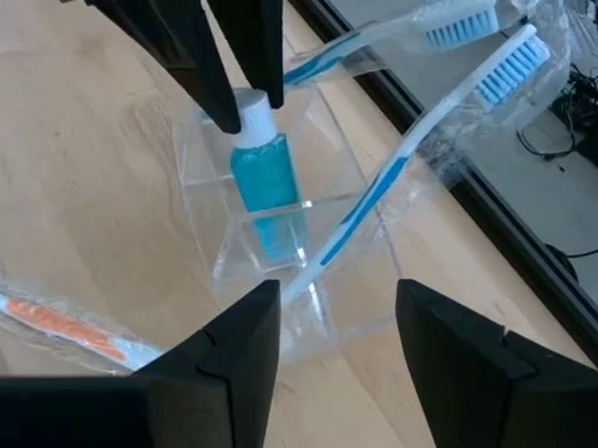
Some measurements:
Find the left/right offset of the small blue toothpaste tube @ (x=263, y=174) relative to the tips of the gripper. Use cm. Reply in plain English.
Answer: Measured sideways from the fingers, the position of the small blue toothpaste tube @ (x=263, y=174) is 2.9 centimeters left.
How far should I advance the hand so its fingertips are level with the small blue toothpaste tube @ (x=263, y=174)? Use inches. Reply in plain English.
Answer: Counting only the direction the gripper points, the small blue toothpaste tube @ (x=263, y=174) is ahead of the jaw tips by 4.4 inches.
